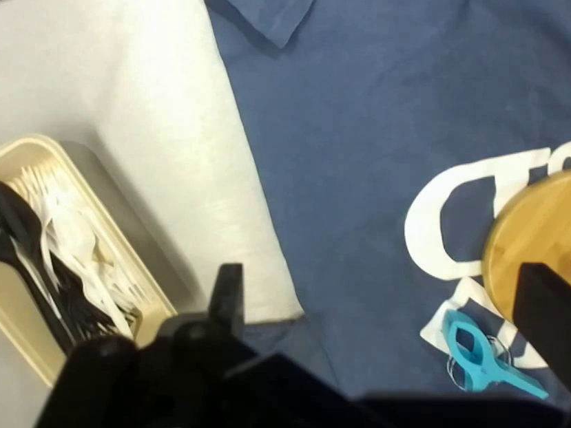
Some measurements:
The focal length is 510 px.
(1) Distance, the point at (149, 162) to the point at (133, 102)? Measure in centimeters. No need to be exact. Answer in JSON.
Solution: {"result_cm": 5}
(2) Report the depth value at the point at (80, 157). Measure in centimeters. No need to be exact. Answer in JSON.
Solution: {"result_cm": 44}
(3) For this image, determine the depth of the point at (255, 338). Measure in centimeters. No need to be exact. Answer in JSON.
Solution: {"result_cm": 50}
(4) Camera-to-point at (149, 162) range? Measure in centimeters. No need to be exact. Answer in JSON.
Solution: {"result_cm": 45}
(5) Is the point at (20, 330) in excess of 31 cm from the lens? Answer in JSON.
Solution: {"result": true}
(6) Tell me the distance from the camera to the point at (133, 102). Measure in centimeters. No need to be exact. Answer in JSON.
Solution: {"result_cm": 43}
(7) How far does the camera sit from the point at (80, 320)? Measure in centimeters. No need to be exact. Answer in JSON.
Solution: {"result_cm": 48}
